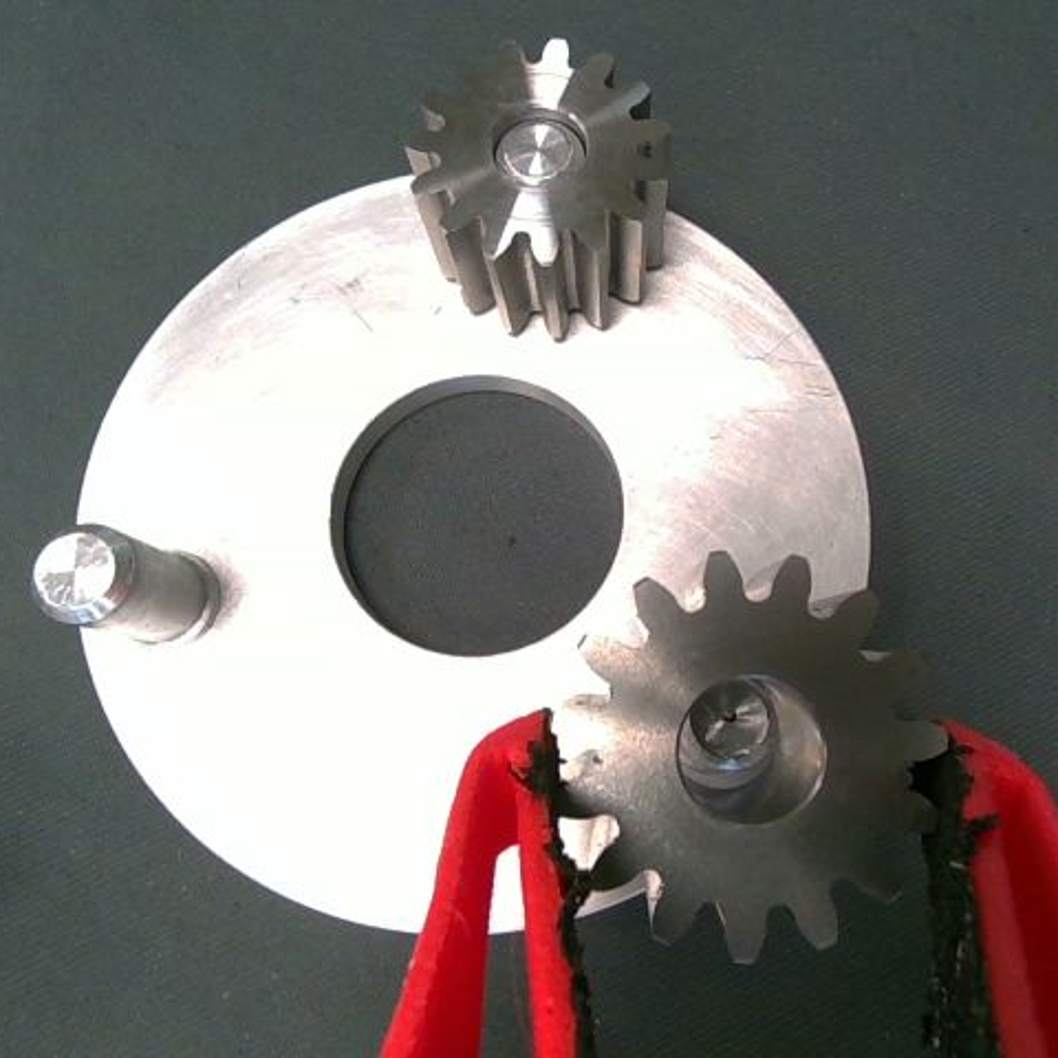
Query: What's the grasp width for the planetary gear at (538, 166) in metres? Format: JSON
Result: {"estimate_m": 0.039}
Query: the depth at the silver disc in metres? Format: JSON
Result: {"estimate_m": 0.138}
Query: depth of the planetary gear at (538, 166)
Give it in metres. Format: JSON
Result: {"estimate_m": 0.135}
